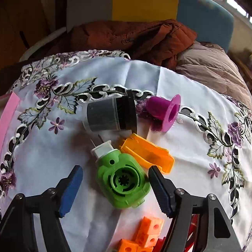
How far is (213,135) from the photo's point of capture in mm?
179

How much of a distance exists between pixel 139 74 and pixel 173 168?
18.8 centimetres

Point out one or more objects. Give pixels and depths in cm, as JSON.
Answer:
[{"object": "black cap", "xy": [129, 111], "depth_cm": 13.1}, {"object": "brown jacket", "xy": [135, 36], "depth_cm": 38.9}, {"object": "purple spool", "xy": [164, 112], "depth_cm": 14.8}, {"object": "orange clip", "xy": [146, 153], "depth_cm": 13.8}]

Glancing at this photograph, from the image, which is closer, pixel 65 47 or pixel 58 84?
pixel 58 84

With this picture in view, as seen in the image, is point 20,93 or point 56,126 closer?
point 56,126

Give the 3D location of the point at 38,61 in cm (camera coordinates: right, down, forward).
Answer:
(-25.5, -20.6, 24.7)

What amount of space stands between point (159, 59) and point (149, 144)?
0.376 metres

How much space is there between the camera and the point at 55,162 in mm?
139

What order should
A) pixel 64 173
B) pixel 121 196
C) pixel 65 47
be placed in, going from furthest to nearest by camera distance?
pixel 65 47 → pixel 64 173 → pixel 121 196

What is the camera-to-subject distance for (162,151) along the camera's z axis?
0.135 metres

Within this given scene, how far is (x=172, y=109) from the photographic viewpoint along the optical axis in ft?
0.523

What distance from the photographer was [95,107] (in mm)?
137

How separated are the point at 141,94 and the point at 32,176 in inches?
8.86

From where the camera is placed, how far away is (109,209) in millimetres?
119

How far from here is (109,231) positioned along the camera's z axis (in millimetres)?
104

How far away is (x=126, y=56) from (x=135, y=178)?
316mm

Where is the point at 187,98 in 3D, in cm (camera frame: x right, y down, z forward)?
(12.2, -5.5, 21.2)

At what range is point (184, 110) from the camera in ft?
0.646
